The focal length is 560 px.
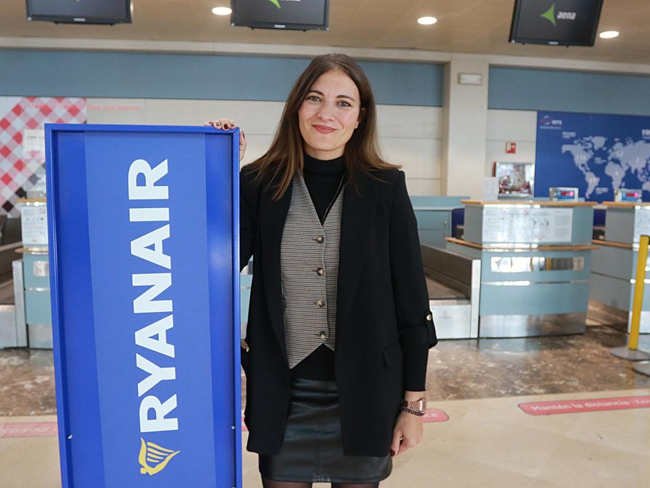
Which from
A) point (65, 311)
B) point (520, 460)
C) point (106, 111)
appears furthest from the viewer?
point (106, 111)

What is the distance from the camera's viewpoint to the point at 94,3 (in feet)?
12.8

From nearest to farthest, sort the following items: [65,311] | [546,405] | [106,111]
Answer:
[65,311]
[546,405]
[106,111]

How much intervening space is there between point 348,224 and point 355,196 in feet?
0.22

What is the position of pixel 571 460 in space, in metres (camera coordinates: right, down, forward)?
(1.12, 0.99, 2.55)

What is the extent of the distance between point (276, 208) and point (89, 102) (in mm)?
7263

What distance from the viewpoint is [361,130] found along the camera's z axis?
130cm

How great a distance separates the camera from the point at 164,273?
107 cm

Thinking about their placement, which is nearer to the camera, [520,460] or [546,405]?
[520,460]

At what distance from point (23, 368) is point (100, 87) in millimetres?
4814

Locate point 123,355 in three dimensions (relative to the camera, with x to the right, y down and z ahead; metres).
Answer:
(-0.39, 0.21, 1.07)

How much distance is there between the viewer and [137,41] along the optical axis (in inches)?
288

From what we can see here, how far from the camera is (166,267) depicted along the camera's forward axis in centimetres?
107

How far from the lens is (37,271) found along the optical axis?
4.22m

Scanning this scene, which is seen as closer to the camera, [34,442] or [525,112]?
[34,442]

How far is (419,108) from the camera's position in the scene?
8.30m

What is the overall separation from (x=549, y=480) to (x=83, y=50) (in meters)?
7.39

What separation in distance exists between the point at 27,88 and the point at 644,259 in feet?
24.5

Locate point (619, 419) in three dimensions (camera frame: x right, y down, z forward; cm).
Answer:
(160, 95, 304)

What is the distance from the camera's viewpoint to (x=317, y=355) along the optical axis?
1239 mm

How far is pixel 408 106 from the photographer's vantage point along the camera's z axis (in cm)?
826

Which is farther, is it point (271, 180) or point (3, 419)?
point (3, 419)

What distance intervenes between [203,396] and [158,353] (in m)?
0.12
